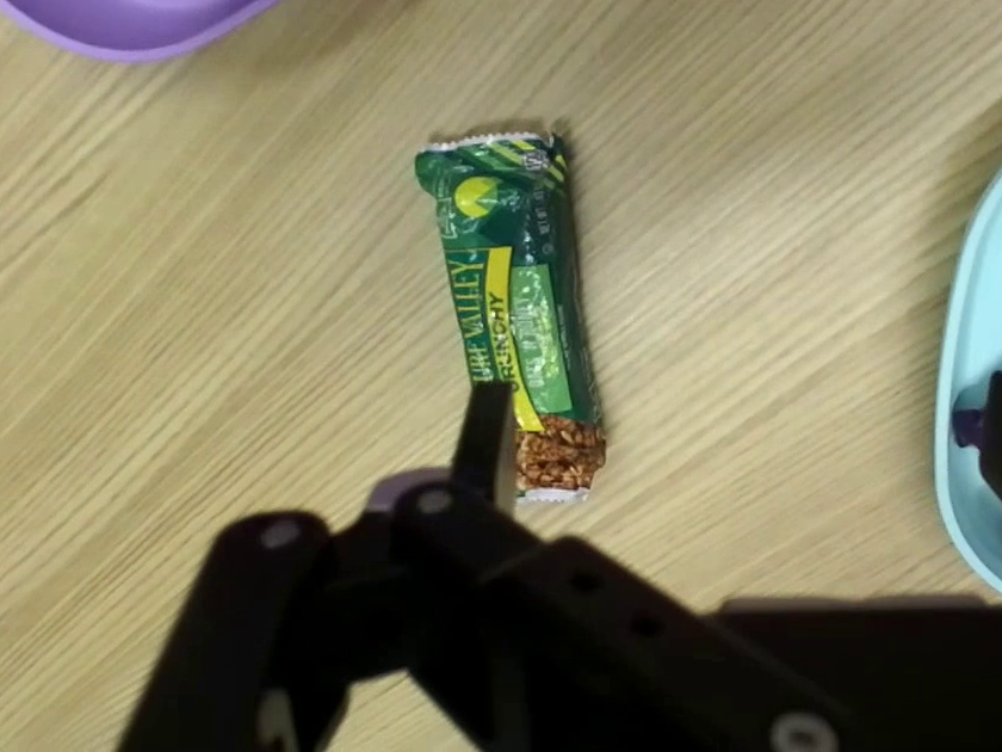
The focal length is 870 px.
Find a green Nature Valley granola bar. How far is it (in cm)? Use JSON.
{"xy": [496, 174], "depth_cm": 28.1}
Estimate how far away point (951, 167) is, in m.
0.278
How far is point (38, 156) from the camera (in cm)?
31.9
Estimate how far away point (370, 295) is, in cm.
32.0
